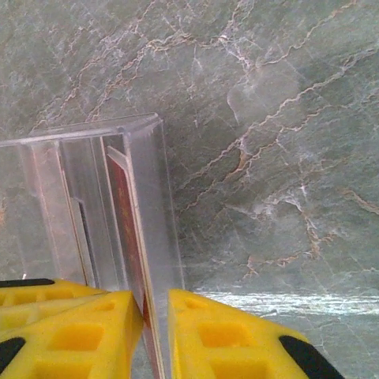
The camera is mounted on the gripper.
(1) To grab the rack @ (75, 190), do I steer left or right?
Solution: left
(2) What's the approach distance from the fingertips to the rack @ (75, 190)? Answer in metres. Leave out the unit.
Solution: 0.104
